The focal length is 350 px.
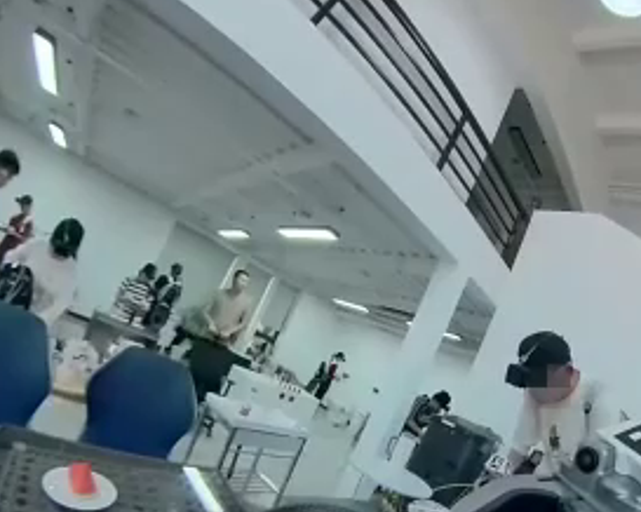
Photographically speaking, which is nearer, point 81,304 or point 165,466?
point 165,466

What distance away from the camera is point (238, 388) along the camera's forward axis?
178.77 inches

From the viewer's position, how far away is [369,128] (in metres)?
2.385

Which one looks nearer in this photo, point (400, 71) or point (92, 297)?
point (400, 71)

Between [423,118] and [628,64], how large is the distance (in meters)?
3.445

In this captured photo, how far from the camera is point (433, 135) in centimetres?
298.8

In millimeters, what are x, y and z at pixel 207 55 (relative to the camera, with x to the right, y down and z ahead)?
(-808, -1443, 2510)

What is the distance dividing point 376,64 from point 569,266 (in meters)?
2.632

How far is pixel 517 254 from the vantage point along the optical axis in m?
3.639

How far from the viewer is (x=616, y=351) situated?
2.458m

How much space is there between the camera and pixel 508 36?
3439 mm

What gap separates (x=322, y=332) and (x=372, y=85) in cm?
488.3

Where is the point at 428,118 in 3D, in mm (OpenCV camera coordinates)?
(861, -1180, 2938)

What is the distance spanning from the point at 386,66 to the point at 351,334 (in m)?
4.784

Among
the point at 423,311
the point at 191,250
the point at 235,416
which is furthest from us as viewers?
the point at 191,250

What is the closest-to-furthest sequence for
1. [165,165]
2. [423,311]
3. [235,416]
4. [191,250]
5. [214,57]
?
[235,416]
[214,57]
[423,311]
[165,165]
[191,250]

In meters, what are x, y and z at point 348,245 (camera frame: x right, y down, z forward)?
(0.356, -0.143, 4.648)

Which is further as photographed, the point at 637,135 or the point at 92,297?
the point at 92,297

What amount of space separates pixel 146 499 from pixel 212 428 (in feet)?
7.497

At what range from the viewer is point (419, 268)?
4238mm

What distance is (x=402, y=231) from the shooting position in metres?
3.652

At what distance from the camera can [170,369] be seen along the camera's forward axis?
1.390 m

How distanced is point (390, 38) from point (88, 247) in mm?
5366
